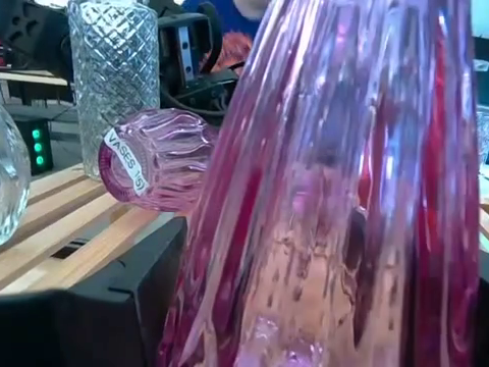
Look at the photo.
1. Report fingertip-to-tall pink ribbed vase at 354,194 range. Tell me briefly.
Estimated at 4.6 cm.
